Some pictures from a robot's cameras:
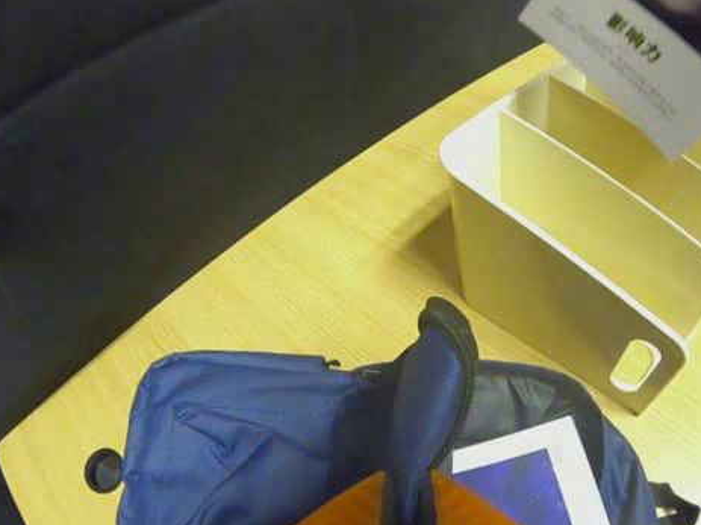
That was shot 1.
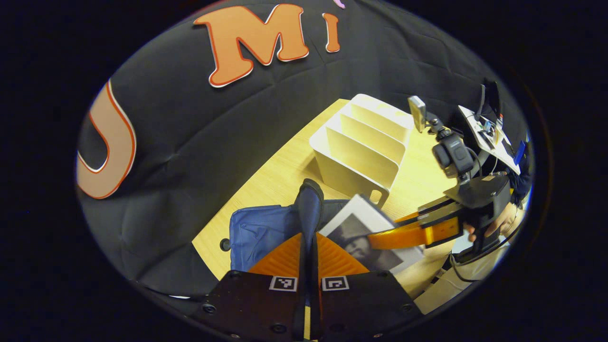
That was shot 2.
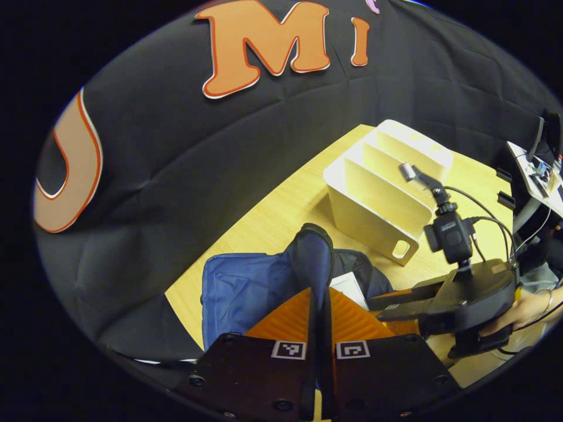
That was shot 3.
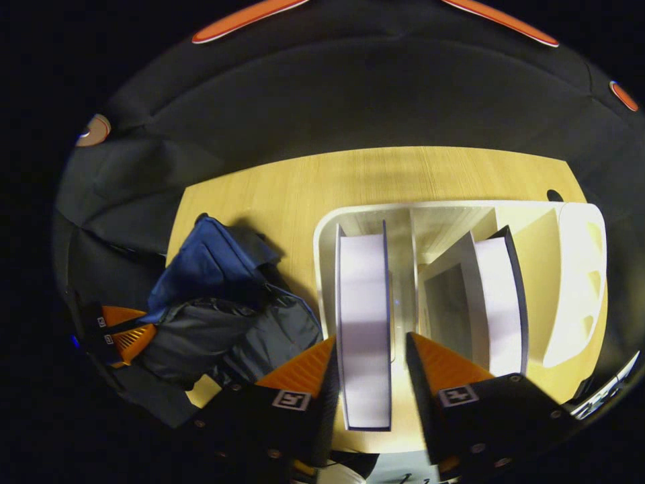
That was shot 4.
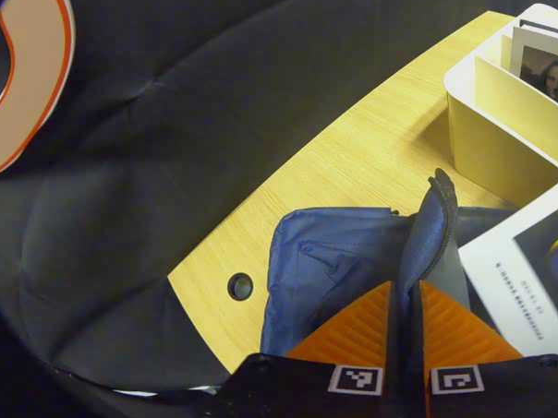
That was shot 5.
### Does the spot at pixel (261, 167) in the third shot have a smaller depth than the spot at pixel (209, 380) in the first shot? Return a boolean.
False

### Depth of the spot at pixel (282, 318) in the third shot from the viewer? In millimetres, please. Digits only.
94

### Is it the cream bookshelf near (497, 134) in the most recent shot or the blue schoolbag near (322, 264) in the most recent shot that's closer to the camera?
cream bookshelf

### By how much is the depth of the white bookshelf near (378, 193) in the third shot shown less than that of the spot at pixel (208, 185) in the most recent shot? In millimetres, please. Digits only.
85

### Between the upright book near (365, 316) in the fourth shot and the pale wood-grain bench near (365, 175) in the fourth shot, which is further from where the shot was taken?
pale wood-grain bench

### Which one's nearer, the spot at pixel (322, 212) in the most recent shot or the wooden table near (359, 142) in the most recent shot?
spot at pixel (322, 212) in the most recent shot

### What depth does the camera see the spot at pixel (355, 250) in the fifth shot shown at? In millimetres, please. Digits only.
339

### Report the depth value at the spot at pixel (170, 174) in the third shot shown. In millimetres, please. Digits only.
305

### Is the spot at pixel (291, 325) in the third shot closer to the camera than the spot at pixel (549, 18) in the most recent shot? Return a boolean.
True

